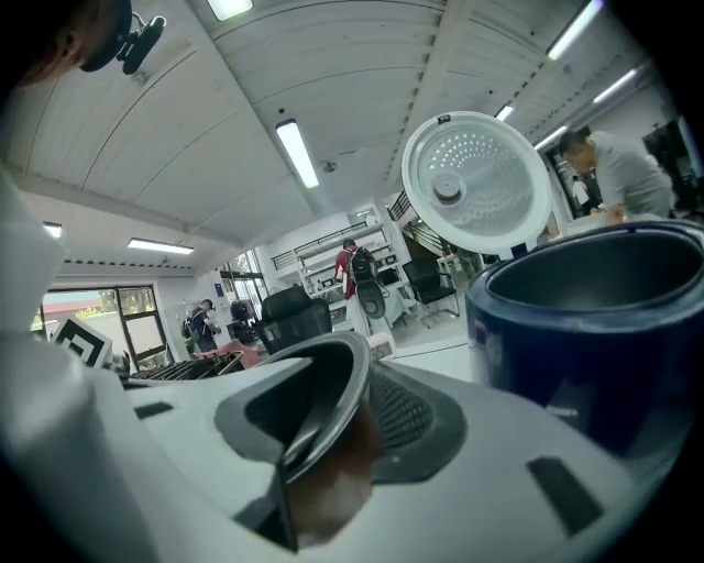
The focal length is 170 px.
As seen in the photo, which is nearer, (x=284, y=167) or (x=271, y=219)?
(x=284, y=167)

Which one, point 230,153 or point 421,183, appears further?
point 230,153

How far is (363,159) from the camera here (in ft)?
8.127

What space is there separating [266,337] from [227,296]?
14.445 feet

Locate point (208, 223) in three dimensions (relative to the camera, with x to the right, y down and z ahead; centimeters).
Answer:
(-238.6, -102.9, 240.6)

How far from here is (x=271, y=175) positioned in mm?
2067

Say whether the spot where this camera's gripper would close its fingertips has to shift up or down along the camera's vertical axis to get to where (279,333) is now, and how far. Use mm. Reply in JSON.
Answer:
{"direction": "down", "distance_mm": 294}

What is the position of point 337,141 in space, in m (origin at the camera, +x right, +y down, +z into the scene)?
(-0.070, -1.933, 1.891)

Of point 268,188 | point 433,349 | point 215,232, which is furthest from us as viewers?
point 215,232

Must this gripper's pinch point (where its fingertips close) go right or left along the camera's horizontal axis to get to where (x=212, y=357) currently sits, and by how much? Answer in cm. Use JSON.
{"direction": "left", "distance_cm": 78.3}

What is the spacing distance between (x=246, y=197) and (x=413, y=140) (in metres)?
2.873

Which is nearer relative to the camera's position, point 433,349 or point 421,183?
point 421,183

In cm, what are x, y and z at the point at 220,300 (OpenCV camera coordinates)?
(-359.8, 57.6, 426.4)

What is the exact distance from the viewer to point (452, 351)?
0.363 meters

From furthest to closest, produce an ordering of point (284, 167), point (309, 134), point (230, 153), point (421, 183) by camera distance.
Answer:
point (284, 167) → point (309, 134) → point (230, 153) → point (421, 183)

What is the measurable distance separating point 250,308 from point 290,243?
231.1cm

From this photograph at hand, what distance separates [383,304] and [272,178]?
7.768 feet

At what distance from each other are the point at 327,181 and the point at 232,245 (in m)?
2.475

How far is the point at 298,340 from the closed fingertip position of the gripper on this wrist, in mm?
1028

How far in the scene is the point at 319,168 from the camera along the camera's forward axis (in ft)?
7.786

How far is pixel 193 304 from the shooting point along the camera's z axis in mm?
3262

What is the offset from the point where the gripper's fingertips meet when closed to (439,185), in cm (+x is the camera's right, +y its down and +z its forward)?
(16.2, -20.7, 11.5)

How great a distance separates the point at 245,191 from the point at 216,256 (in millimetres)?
2406

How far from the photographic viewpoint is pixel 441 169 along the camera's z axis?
222 millimetres

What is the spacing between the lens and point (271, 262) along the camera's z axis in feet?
15.746

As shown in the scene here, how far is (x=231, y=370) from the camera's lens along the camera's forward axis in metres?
0.753

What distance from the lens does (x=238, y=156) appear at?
1.500 m
